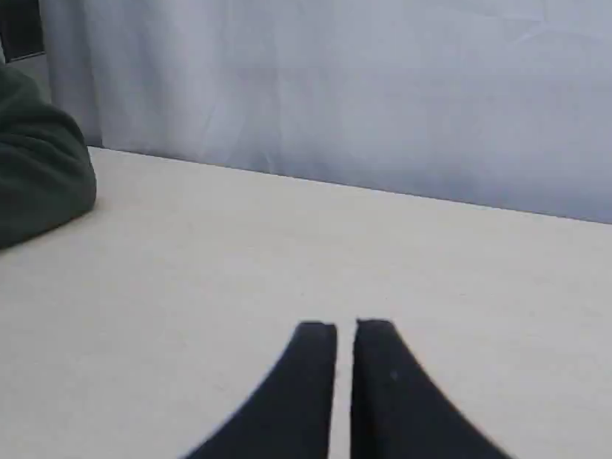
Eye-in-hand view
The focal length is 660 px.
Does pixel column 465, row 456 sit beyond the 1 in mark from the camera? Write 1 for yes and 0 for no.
1
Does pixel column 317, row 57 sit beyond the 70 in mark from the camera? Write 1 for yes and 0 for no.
0
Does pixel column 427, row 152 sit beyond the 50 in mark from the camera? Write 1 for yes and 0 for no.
0
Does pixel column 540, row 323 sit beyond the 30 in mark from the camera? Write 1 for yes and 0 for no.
0
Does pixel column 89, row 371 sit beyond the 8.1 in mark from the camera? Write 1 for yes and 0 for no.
1
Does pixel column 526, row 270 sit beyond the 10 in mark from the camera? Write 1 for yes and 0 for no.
1
